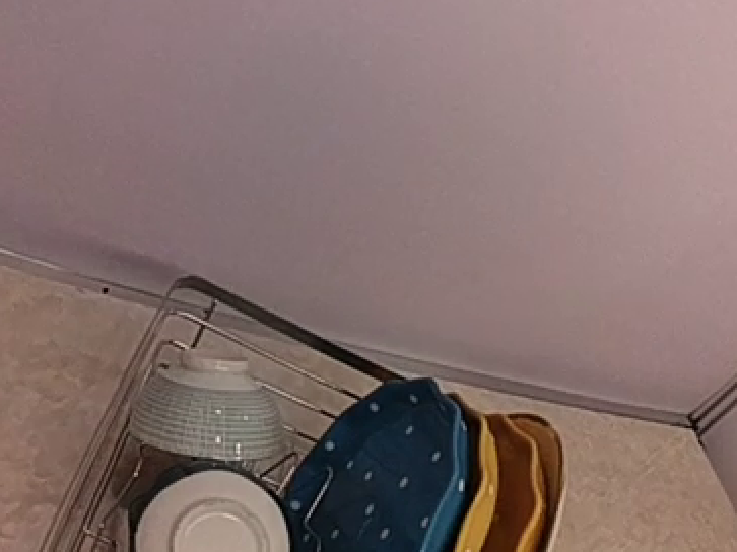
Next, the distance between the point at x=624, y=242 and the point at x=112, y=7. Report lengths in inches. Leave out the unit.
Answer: 22.0
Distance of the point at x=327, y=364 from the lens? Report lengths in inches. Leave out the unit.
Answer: 28.0
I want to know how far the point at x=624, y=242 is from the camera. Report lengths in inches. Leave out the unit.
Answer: 29.2
